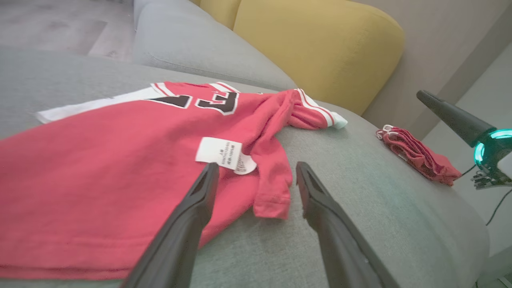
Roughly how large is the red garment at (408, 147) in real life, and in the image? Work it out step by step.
True size ≈ 17.7 cm
Edge pixels: (381, 129), (454, 179)
Apparent size = √((454 - 381)² + (179 - 129)²) = 88 px
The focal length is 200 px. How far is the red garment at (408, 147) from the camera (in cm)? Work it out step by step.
Distance from the camera = focal length × true size / apparent size = 200 × 17.7 / 88 = 40.2 cm
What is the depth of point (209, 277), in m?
0.12
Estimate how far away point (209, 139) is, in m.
0.18
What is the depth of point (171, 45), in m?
0.55
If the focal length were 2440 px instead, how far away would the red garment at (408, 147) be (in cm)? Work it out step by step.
Distance from the camera = focal length × true size / apparent size = 2440 × 17.7 / 88 = 490.8 cm
